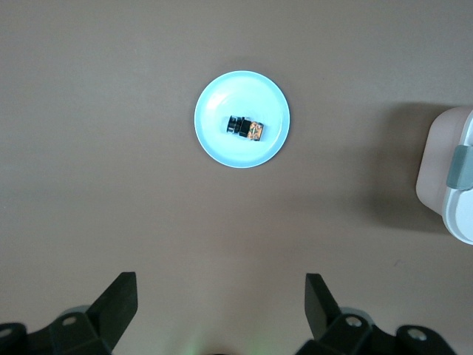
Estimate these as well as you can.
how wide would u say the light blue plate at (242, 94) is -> Roughly 0.185 metres.
